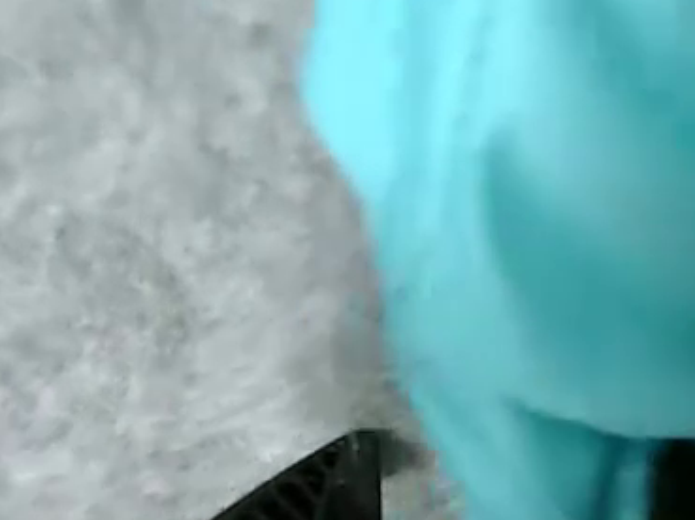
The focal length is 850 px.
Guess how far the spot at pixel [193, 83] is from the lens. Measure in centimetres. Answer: 11.9 cm
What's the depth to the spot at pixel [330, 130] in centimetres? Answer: 11.6 cm
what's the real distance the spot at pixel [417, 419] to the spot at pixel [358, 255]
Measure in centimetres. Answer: 2.7 cm
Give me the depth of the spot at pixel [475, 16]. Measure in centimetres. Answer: 10.8 cm
